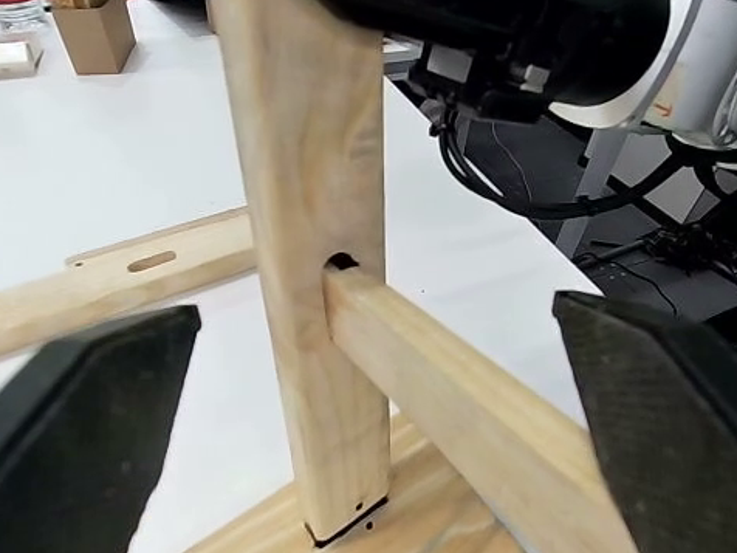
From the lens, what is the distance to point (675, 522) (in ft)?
0.203

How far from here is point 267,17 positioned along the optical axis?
9.9cm

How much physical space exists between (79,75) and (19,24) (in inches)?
6.69

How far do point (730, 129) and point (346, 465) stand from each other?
22.6 cm

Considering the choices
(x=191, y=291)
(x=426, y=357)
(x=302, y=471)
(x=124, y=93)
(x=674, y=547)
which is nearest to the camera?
(x=674, y=547)

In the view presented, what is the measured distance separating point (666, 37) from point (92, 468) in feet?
0.752

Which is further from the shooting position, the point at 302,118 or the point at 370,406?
the point at 370,406

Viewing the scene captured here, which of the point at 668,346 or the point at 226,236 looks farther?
the point at 226,236

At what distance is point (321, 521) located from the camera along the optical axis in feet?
0.609

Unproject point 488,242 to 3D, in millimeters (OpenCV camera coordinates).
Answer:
(98, -27, 386)

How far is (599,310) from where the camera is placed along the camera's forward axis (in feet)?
0.268

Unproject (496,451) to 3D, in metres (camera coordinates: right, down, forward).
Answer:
(0.027, 0.037, 0.099)

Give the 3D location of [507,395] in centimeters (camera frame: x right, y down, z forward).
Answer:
(3.0, 2.6, 10.0)

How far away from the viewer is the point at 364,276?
137 mm

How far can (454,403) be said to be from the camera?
106 millimetres

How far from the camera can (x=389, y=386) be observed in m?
0.127

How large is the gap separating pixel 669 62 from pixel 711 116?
1.69 inches

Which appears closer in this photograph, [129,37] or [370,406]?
[370,406]

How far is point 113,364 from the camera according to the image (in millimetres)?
68

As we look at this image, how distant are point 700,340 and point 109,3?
703 millimetres

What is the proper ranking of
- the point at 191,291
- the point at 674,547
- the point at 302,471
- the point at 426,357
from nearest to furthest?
the point at 674,547
the point at 426,357
the point at 302,471
the point at 191,291

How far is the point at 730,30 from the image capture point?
0.198 metres

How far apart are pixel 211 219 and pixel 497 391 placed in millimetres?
314
